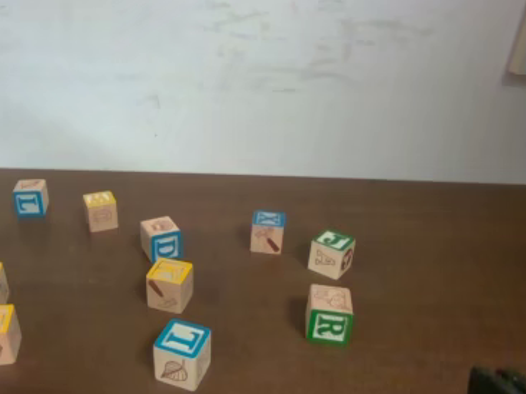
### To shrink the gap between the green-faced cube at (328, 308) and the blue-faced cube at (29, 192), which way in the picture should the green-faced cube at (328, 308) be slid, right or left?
left

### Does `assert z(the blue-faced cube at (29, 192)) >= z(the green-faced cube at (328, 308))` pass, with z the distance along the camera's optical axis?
yes

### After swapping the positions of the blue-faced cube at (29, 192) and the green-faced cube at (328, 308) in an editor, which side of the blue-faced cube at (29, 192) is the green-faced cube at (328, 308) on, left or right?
left

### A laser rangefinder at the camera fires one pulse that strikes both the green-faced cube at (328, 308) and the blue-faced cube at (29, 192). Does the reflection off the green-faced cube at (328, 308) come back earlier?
yes

